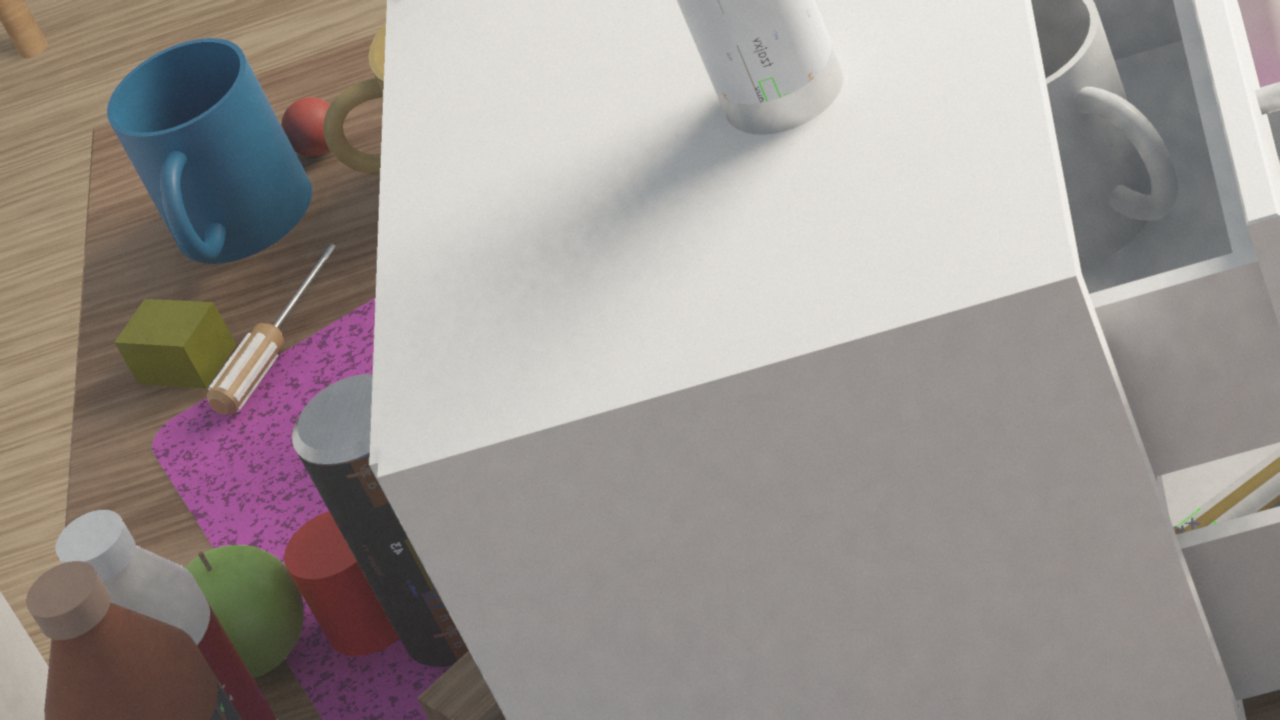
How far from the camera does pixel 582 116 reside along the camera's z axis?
1.484m

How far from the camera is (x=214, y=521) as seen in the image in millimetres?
1812

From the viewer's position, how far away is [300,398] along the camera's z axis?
6.100ft

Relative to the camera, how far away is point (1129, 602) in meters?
1.413

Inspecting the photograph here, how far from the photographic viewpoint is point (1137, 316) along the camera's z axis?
1362 mm

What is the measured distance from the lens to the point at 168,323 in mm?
1893

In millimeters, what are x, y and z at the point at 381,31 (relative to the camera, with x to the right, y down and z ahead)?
(-129, -163, 1929)

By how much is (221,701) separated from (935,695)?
0.975ft

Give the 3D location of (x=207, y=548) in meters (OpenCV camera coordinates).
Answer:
(-0.201, 0.087, 1.800)

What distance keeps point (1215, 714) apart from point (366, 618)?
413 mm

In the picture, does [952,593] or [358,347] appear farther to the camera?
[358,347]

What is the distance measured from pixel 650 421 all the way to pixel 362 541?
0.308 metres

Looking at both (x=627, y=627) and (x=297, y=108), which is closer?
(x=627, y=627)

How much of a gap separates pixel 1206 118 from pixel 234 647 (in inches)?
19.29

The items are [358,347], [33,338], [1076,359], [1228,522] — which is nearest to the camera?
[1076,359]

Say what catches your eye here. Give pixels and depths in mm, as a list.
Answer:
- block (175,343): 1878 mm
- ball (306,126): 1987 mm

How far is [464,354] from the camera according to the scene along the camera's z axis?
140.0 cm

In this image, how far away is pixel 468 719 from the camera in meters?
1.583
